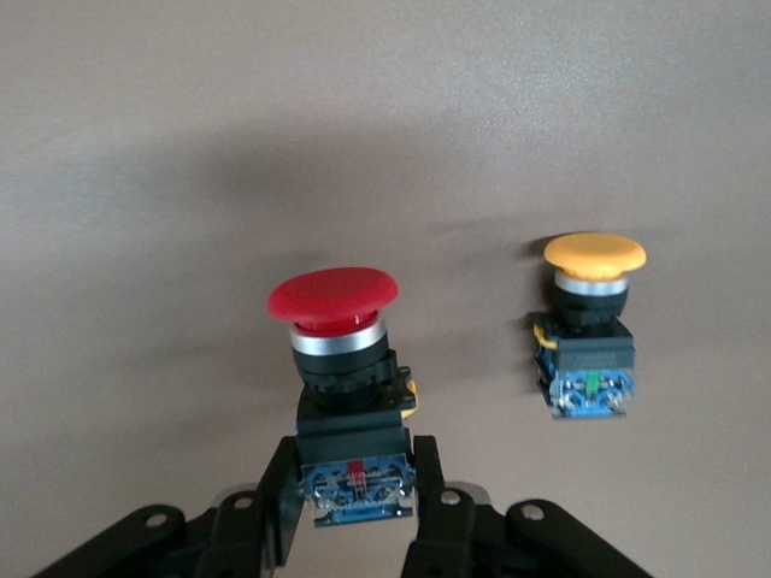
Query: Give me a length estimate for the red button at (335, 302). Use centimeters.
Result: 3.8 cm
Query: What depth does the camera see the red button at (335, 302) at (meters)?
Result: 0.130 m
